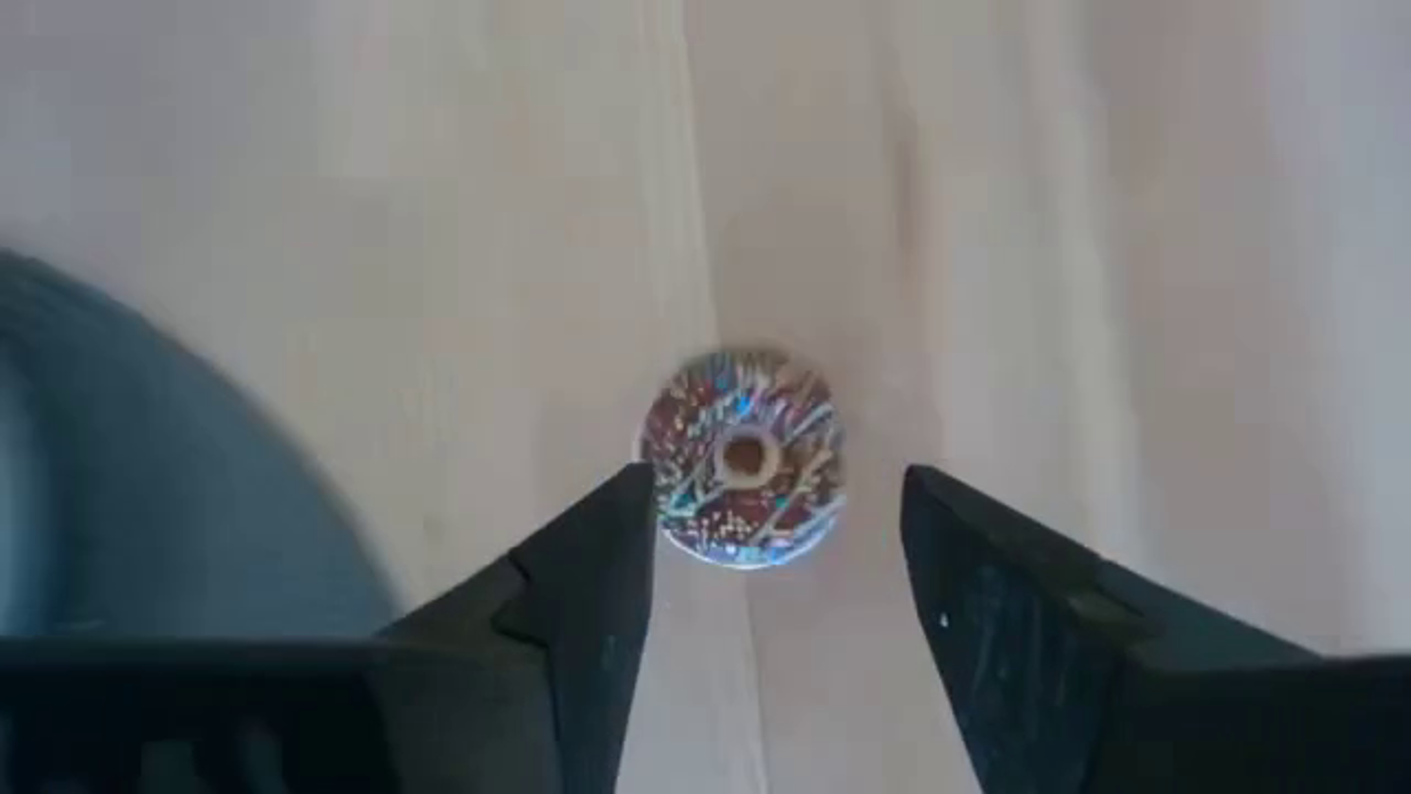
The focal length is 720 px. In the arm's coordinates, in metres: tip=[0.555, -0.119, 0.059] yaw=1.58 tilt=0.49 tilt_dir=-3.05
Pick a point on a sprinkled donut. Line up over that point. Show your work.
Sprinkled donut: at (746, 459)
Going straight down, the gripper lands at: (762, 510)
Error right in the image ≈ -0.004 m
Error up in the image ≈ 0.012 m
Image right, in the arm's axes = (cos(yaw), sin(yaw)) = (cos(1.58), sin(1.58)) = (-0.009, 1.000)
Image up, in the arm's axes = (-sin(yaw), cos(yaw)) = (-1.000, -0.009)
Move = error right × image right + error up × image up = -0.004 × (-0.009, 1.000) + 0.012 × (-1.000, -0.009) = (-0.012, -0.004) m
Goal = tip + move = (0.555, -0.119) + (-0.012, -0.004) = (0.543, -0.123) m
Length of the move = √((-0.012)² + (-0.004)²) = 0.013 m
Lined up already (within 0.02 m)? 0.013 < 0.02, so yes
